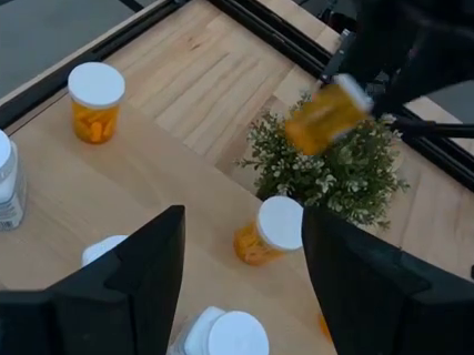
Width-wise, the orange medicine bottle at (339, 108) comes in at 3.7 centimetres.
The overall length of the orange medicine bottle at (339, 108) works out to 7.2 centimetres.
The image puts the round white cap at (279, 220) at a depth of 28.8 centimetres.
